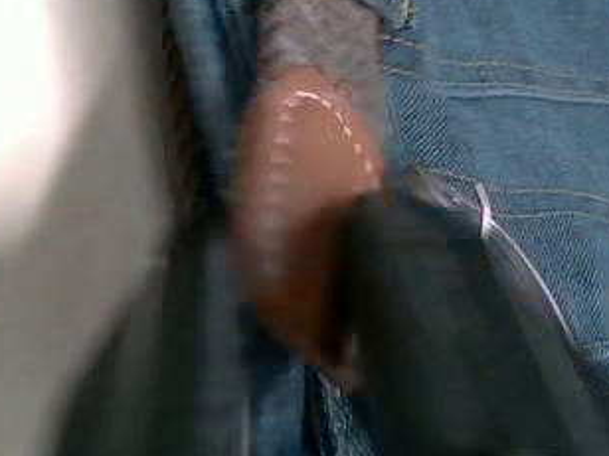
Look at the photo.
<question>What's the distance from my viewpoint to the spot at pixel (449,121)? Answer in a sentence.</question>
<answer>That's 6 inches.</answer>
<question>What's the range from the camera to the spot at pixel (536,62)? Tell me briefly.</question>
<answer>8 inches.</answer>
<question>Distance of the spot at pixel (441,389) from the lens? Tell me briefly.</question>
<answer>Looks like 3 inches.</answer>
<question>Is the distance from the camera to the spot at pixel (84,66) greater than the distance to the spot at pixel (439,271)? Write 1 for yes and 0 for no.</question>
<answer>1</answer>
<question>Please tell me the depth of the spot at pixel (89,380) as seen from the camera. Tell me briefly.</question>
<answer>Depth: 3 inches.</answer>
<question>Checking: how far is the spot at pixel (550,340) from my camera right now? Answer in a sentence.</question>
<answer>That's 3 inches.</answer>
